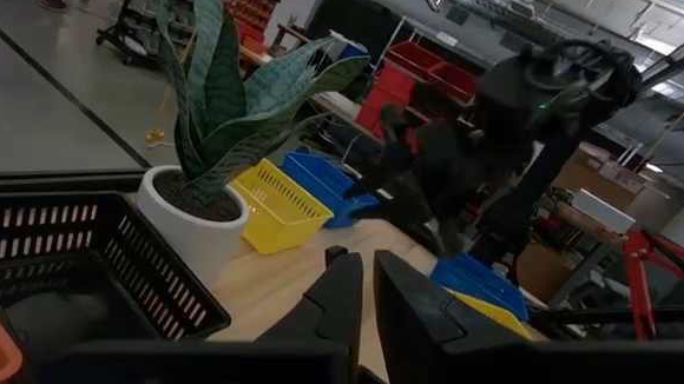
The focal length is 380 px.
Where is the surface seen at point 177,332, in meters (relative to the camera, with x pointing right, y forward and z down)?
(-0.116, 0.263, 0.099)

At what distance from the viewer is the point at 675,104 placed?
333.4 cm

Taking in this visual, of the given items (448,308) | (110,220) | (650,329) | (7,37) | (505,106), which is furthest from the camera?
(7,37)

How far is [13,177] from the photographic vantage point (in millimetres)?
304

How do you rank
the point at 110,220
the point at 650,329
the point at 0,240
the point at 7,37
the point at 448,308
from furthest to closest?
the point at 7,37
the point at 650,329
the point at 110,220
the point at 0,240
the point at 448,308

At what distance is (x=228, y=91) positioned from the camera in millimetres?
272

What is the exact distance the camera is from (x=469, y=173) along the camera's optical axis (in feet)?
1.293

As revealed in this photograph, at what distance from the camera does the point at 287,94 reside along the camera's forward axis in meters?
0.292

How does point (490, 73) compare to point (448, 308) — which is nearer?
point (448, 308)

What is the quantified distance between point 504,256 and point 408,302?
2.372 ft

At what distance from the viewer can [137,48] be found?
3.476 m

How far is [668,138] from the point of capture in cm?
334.7

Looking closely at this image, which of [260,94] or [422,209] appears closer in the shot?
[260,94]

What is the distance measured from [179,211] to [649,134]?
166.94 inches

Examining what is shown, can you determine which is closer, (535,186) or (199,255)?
(199,255)

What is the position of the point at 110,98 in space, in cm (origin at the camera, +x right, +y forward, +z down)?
(-155.8, 254.4, -63.0)

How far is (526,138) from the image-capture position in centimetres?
38.9

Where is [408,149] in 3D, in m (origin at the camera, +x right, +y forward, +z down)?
(0.073, 0.419, -0.047)

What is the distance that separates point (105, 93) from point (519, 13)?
145.66 inches

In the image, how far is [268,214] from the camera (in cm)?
41.7

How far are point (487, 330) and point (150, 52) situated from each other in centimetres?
406.3

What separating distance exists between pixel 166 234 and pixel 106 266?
0.060 meters

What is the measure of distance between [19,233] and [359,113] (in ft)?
6.751
